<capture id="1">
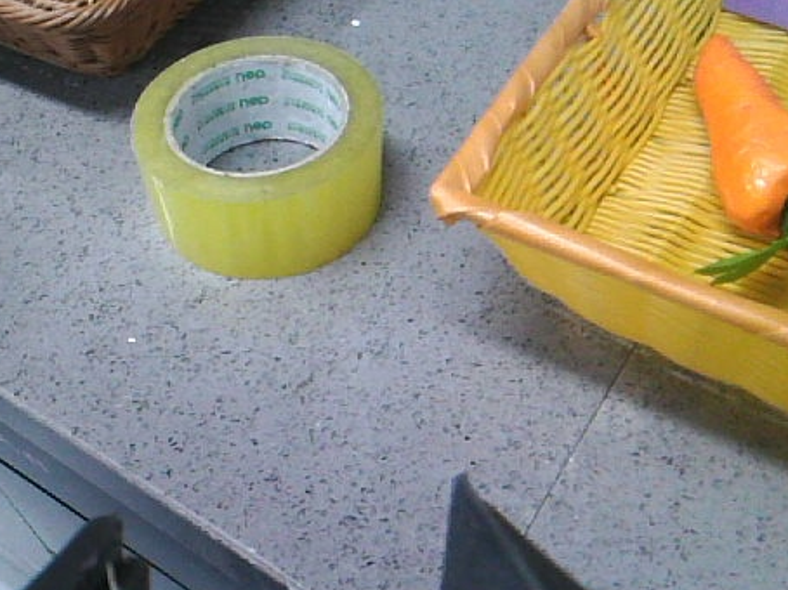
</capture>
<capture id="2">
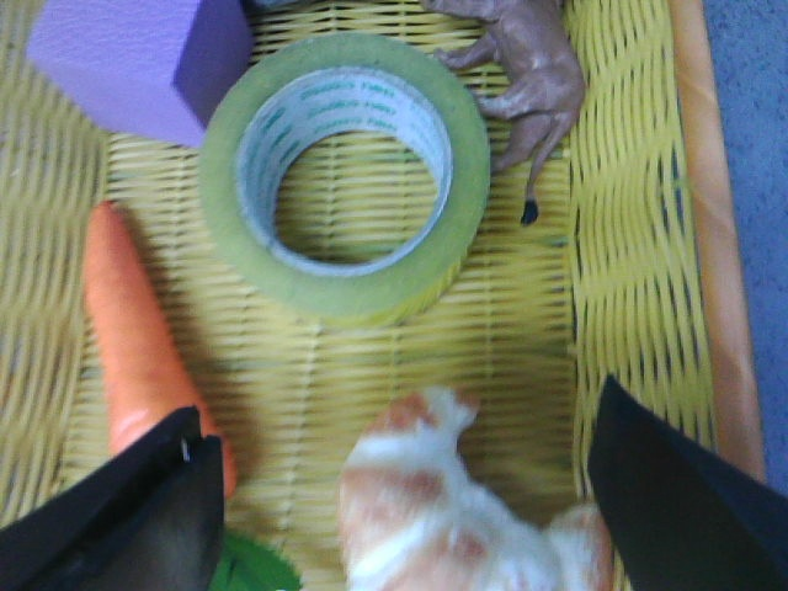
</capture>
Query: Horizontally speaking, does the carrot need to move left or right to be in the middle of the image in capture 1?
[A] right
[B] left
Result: [B] left
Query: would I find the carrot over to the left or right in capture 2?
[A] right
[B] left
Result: [B] left
